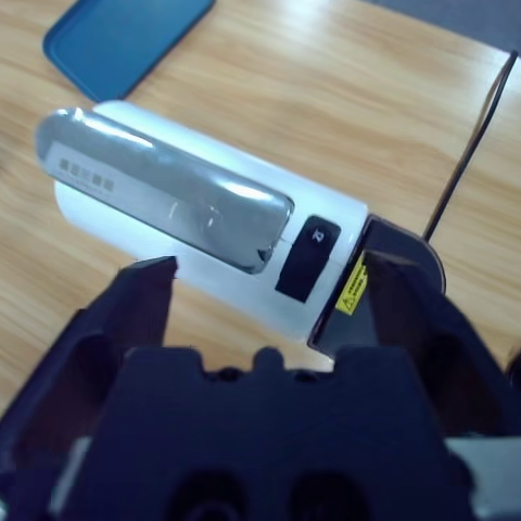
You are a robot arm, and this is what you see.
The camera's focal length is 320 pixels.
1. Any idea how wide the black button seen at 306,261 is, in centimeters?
2.0 centimeters.
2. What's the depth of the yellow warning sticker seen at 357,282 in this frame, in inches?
8.9 inches.
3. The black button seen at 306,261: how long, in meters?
0.047 meters.
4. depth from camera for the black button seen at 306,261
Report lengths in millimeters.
179 millimeters.
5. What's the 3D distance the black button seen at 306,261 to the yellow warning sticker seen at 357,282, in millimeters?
64 millimeters.
